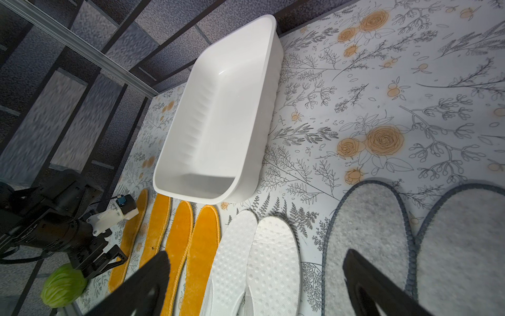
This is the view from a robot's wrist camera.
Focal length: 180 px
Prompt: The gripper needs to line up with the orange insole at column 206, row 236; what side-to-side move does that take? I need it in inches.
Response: left 3.6

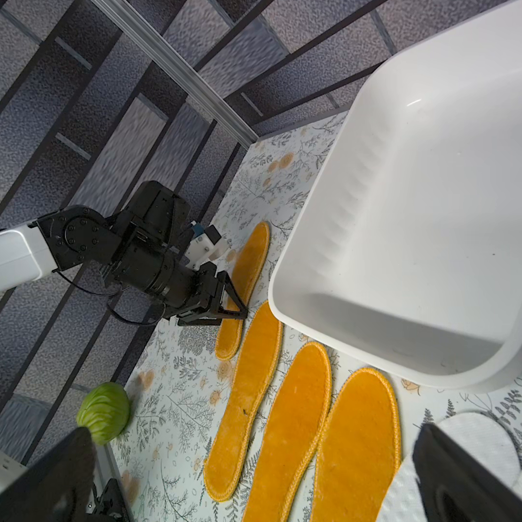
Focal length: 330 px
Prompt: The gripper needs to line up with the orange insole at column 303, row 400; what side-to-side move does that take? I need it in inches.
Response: right 2.1

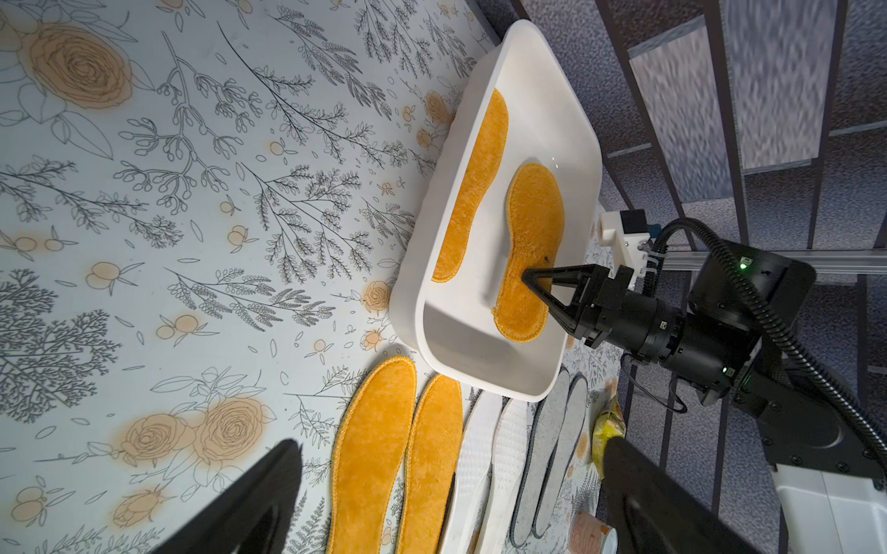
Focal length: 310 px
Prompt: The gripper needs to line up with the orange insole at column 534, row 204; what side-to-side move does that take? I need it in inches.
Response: right 4.6

